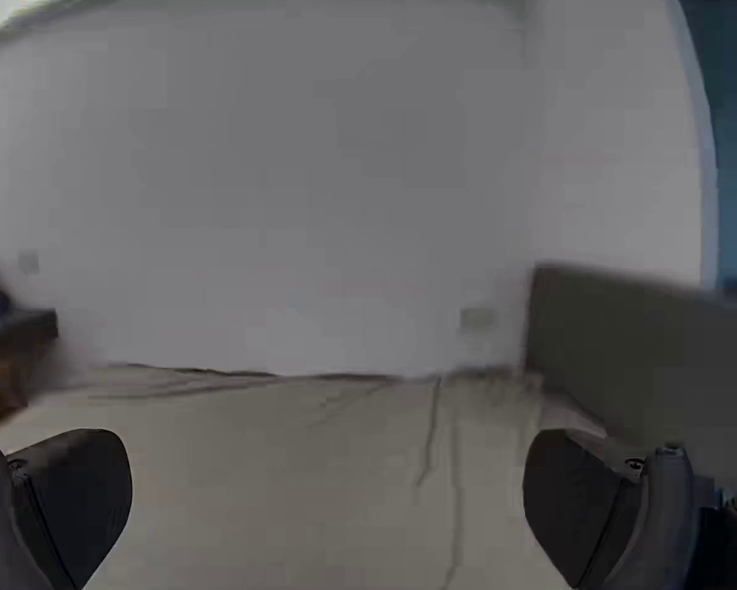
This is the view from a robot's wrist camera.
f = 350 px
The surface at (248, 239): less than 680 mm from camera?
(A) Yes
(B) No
B
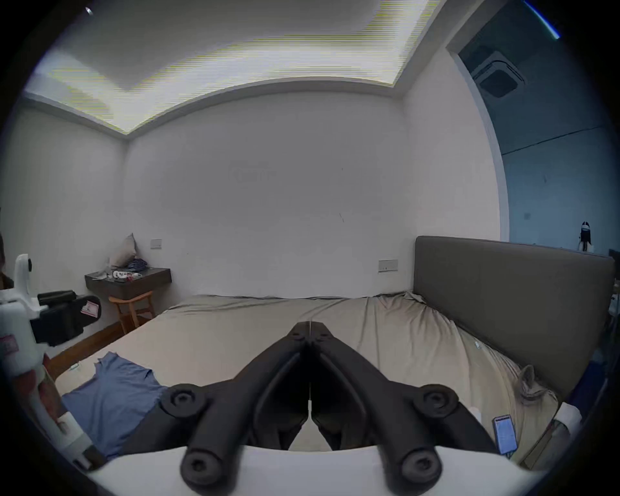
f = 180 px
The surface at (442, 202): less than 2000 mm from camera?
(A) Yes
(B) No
A
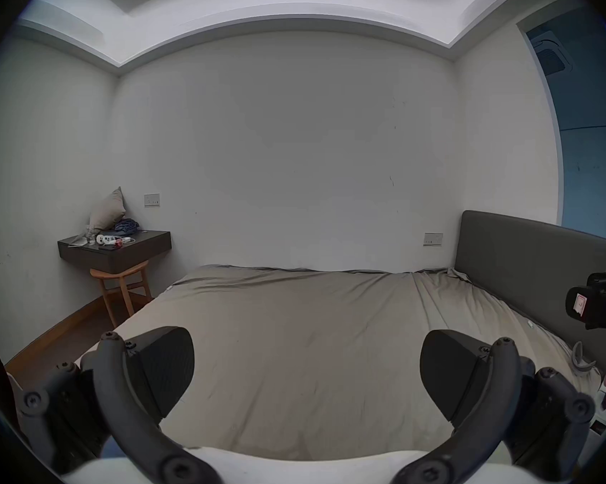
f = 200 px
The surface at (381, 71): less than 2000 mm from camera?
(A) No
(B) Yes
B
